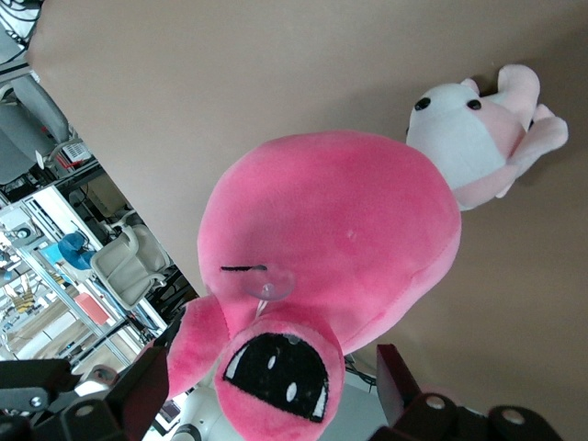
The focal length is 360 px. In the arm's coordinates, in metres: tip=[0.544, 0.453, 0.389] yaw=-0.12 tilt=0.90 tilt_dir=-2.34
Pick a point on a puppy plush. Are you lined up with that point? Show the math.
Puppy plush: pixel (473, 138)
Spot straight below the gripper: (272, 351)
Offset right in the picture ~ 0.018 m
Offset up in the picture ~ 0.000 m
Picture right, in the arm's axes = (cos(yaw), sin(yaw)) = (cos(-0.12), sin(-0.12)) = (0.993, -0.120)
Picture up, in the arm's axes = (-sin(yaw), cos(yaw)) = (0.120, 0.993)
Move = offset right * picture right + offset up * picture up = 0.018 * (0.993, -0.120) + 0.000 * (0.120, 0.993) = (0.018, -0.002) m
Goal = tip + move = (0.544, 0.453) + (0.018, -0.002) = (0.562, 0.451) m
Distance to move = sqrt(0.018**2 + (-0.002)**2) = 0.018 m
Lined up (within 0.02 m)? 0.018 < 0.02, so yes
